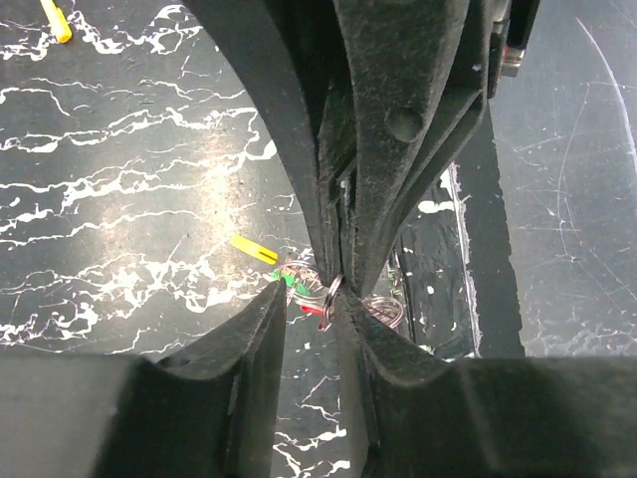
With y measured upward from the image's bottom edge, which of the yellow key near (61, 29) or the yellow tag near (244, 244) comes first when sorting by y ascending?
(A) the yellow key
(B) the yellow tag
B
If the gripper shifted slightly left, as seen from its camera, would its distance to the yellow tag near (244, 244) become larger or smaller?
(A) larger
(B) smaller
B
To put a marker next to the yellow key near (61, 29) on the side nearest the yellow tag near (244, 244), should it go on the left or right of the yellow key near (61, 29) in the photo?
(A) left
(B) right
B
